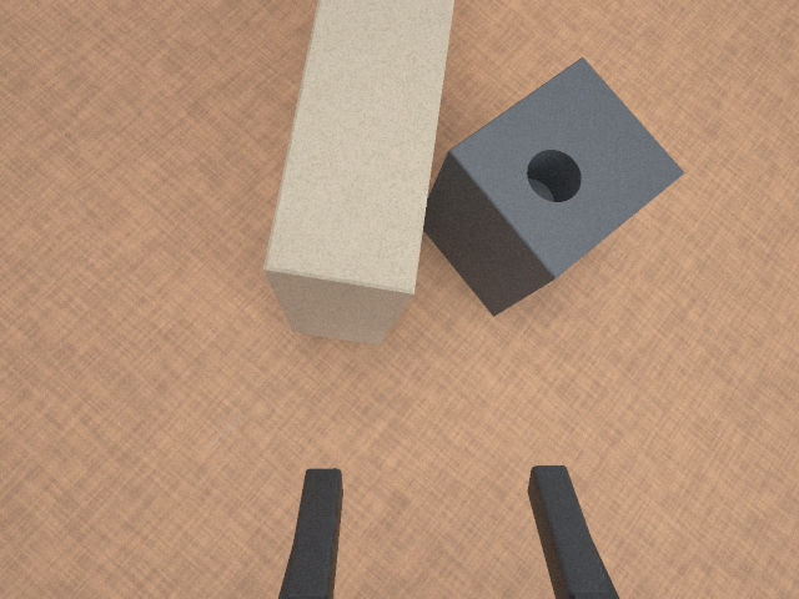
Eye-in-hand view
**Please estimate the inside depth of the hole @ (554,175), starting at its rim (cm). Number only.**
2.3

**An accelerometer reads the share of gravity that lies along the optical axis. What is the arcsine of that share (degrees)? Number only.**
76

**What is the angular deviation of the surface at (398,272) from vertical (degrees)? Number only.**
90

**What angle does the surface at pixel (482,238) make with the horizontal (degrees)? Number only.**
90

